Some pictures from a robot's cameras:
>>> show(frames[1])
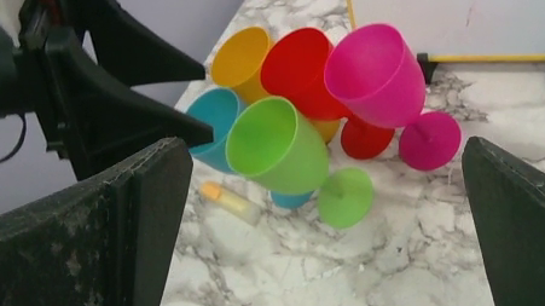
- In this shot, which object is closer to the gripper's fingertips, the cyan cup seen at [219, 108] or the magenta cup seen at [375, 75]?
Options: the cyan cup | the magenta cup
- the magenta cup
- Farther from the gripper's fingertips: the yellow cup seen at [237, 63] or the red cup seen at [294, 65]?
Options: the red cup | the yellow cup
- the yellow cup
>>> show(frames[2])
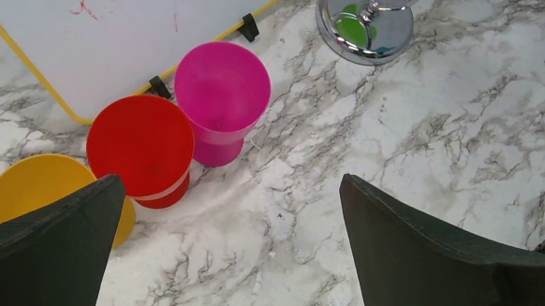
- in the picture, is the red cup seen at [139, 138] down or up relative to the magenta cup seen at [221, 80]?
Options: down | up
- down
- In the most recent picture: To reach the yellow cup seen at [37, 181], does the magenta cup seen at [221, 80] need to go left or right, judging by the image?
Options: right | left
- left
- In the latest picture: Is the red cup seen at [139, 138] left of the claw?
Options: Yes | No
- Yes
